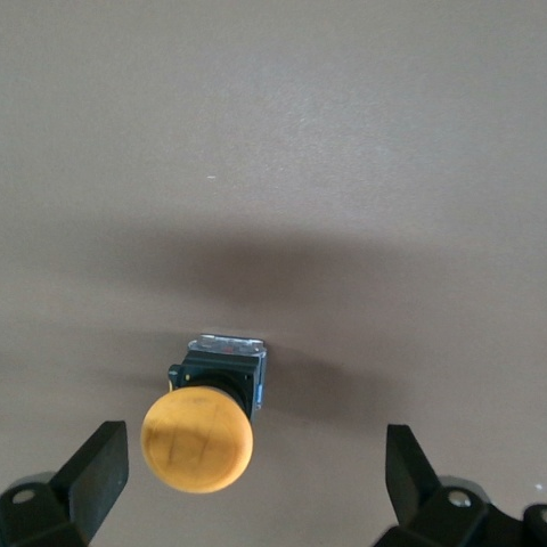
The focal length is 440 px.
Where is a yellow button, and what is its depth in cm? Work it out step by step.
Location: (197, 441)
Edges: (141, 439), (252, 439)
Apparent size = 252 − 141 = 111 px
Actual size ≈ 3.8 cm
Depth = focal length × actual size ÷ apparent size = 440 × 3.8 ÷ 111 = 15.1 cm
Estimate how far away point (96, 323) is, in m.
0.224
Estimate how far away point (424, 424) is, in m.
0.231
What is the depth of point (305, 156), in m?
0.211
